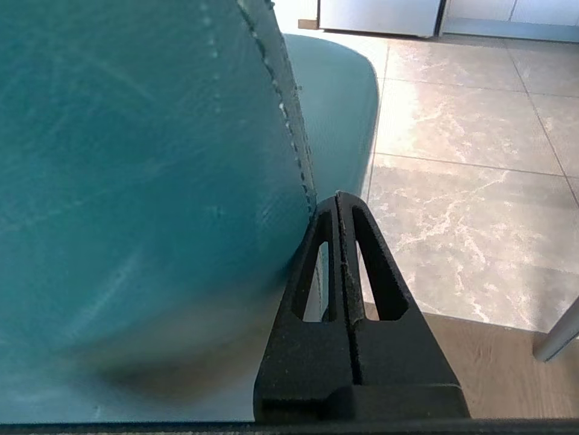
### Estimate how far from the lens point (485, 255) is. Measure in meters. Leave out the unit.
0.98

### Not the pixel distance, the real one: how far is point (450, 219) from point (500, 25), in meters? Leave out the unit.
1.41

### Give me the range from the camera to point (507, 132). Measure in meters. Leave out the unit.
1.43

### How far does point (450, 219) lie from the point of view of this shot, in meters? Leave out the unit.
1.08

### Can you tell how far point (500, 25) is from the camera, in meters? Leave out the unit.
1.91

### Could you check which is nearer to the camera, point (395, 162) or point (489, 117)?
point (395, 162)

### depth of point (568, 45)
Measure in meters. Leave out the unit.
1.95

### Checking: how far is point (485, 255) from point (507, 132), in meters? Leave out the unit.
0.68

